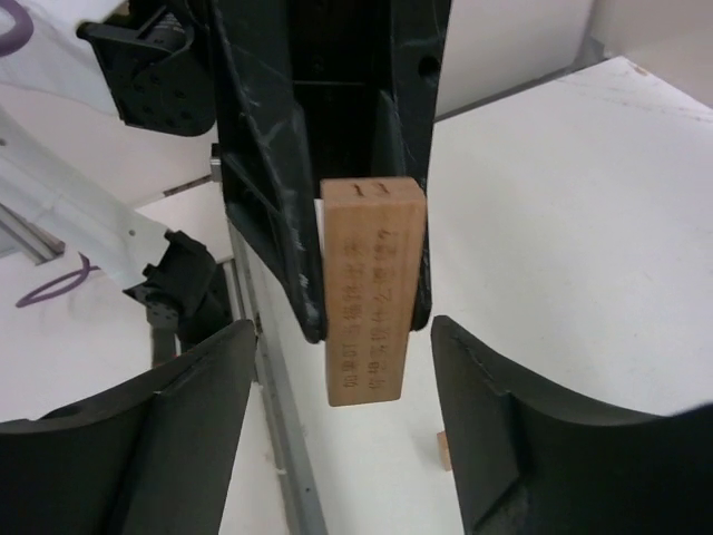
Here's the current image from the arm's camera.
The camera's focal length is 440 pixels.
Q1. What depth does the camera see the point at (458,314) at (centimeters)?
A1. Approximately 51.0 cm.

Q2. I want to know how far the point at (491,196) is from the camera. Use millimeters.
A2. I'd estimate 612 mm.

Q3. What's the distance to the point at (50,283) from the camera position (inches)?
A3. I'd say 26.3 in.

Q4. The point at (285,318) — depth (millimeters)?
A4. It's 556 mm away.

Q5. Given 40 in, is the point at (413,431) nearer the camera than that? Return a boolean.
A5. true

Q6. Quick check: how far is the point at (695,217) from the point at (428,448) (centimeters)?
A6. About 42.6 cm.

